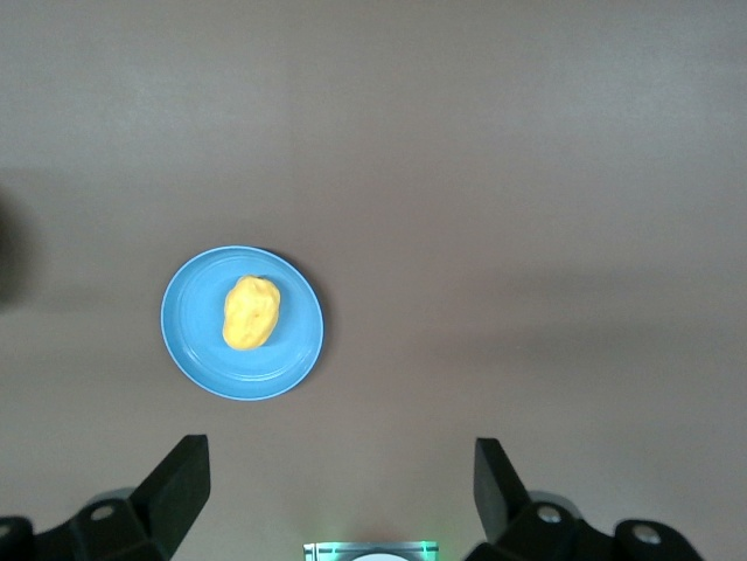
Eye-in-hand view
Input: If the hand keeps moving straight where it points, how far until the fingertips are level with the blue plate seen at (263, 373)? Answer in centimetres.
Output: About 40.6 cm, forward only.
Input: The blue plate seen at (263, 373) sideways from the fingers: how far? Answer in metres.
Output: That's 0.130 m to the left.
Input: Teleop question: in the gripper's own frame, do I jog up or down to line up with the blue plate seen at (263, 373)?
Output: Move down.
